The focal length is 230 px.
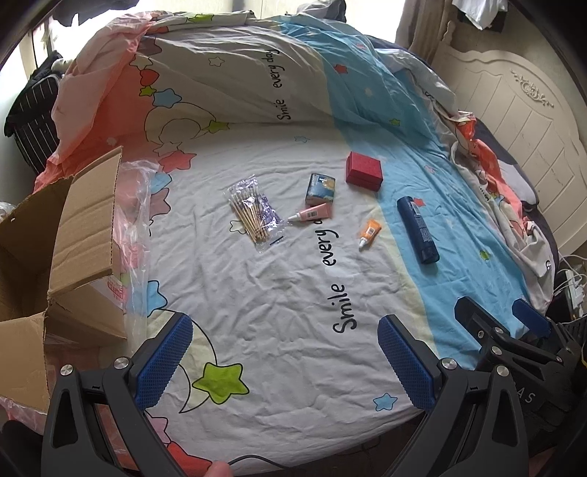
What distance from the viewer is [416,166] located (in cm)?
48.4

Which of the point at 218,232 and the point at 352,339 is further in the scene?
the point at 218,232

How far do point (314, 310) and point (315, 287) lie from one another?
0.03 metres

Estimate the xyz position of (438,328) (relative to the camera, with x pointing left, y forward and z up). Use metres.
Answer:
(-0.241, 0.281, -0.122)

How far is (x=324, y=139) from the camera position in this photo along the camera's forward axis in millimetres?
490

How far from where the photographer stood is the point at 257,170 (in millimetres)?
409

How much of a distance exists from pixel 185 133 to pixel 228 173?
207mm

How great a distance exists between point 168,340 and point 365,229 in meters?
0.34

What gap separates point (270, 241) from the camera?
0.33m

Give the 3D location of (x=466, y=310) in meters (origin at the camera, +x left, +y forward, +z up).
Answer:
(-0.121, 0.111, -0.040)

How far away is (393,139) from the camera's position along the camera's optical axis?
1.713 feet

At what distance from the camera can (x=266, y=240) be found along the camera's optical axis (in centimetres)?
33.1

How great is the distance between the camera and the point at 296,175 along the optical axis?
1.346 feet

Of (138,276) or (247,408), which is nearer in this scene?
(247,408)

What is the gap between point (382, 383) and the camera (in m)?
0.24

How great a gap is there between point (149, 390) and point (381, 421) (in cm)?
29.0

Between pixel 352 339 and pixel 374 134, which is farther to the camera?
pixel 374 134
